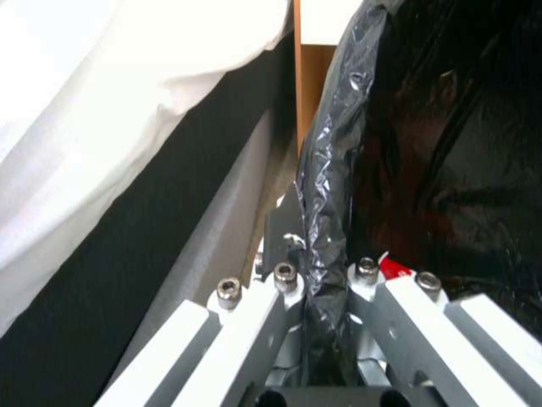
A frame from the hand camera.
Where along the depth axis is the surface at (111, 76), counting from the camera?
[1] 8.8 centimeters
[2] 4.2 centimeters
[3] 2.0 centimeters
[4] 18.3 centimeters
[4]
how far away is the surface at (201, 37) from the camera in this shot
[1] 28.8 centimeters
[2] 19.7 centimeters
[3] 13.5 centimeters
[1]
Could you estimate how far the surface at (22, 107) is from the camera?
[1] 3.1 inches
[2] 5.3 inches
[2]
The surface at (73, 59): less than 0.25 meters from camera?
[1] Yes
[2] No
[1]
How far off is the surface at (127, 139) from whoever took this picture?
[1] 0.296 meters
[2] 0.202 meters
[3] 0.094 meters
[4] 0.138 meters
[2]
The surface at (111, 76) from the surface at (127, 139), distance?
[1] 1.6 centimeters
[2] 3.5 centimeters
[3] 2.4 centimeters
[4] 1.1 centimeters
[2]
